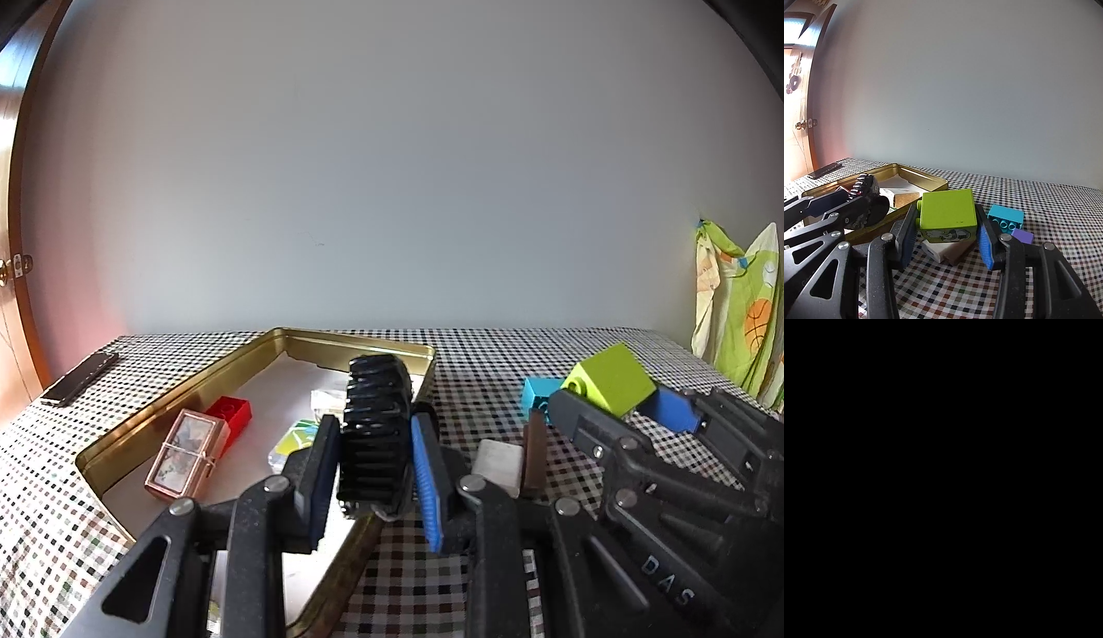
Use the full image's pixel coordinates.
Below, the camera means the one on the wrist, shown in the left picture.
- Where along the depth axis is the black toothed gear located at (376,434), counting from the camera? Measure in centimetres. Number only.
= 11.1
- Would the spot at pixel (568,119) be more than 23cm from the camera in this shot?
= yes
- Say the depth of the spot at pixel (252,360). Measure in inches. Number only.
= 11.6
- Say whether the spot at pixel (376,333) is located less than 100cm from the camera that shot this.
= yes
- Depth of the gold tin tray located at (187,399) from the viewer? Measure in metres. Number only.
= 0.215
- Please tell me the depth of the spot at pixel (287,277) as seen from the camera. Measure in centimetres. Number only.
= 44.2
